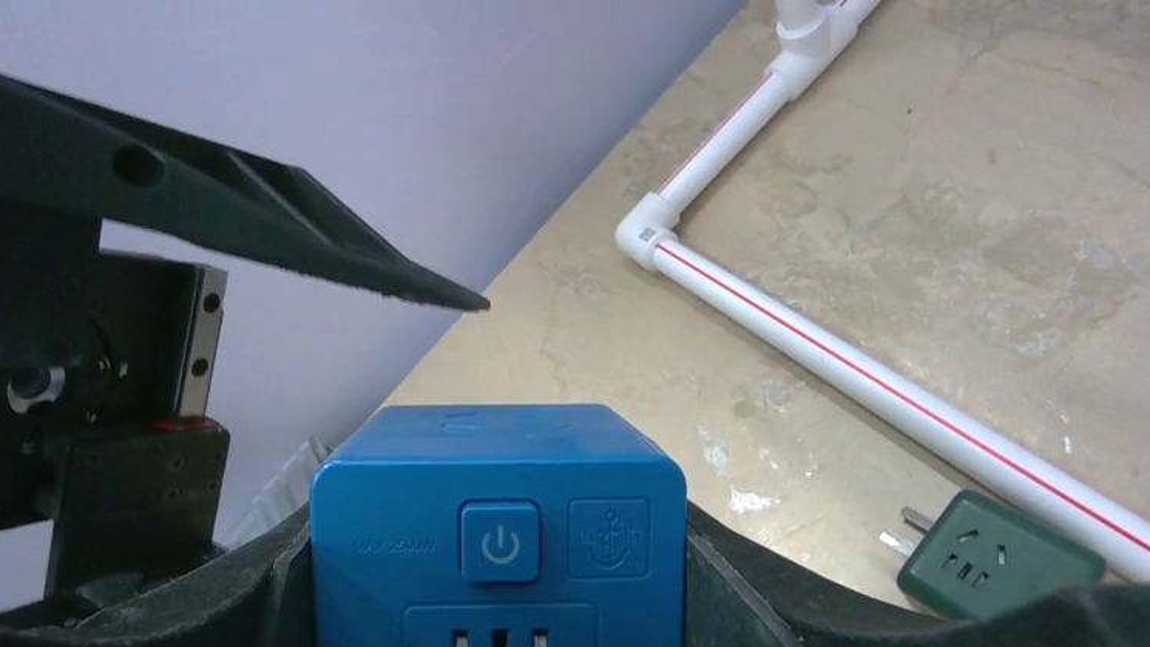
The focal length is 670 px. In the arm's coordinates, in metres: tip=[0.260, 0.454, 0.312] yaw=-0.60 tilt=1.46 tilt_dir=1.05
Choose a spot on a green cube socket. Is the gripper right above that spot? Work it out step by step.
Green cube socket: at (991, 559)
Going straight down, the gripper lands at: (502, 498)
Error right in the image ≈ 0.095 m
Error up in the image ≈ 0.036 m, after correcting for the viewing angle (in raw pixels, the point is below the landing spot)
Image right, in the arm's axes = (cos(yaw), sin(yaw)) = (cos(-0.60), sin(-0.60)) = (0.825, -0.565)
Image up, in the arm's axes = (-sin(yaw), cos(yaw)) = (0.565, 0.825)
Move = error right × image right + error up × image up = 0.095 × (0.825, -0.565) + 0.036 × (0.565, 0.825) = (0.099, -0.024) m
Goal = tip + move = (0.260, 0.454) + (0.099, -0.024) = (0.359, 0.430) m
Distance to move = √(0.099² + (-0.024)²) = 0.102 m
Lined up (within 0.02 m)? 0.102 ≥ 0.02, so no
